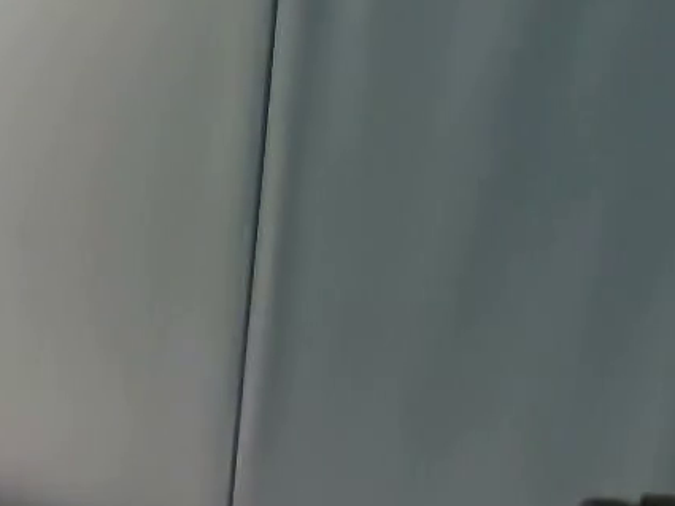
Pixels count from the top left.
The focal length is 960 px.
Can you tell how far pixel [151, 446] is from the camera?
Around 92.5 cm

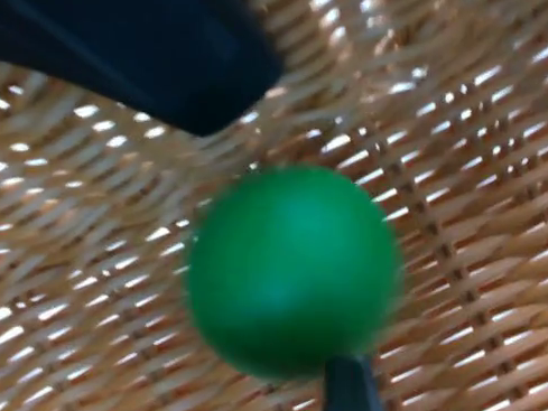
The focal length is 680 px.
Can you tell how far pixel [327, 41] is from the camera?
Around 12.8 cm

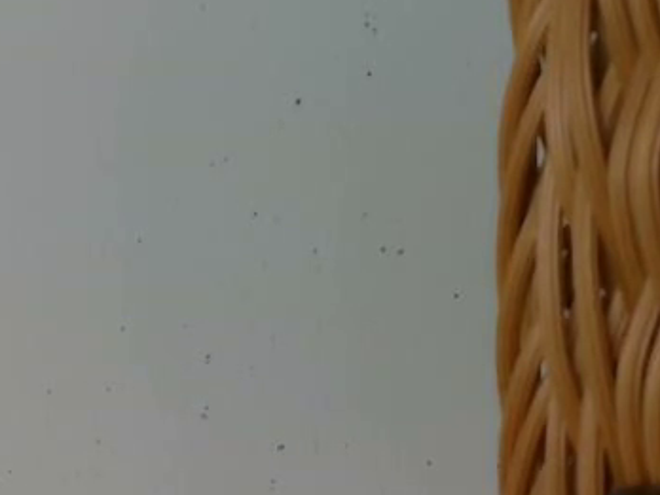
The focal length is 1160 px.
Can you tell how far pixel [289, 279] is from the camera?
Around 25.3 cm

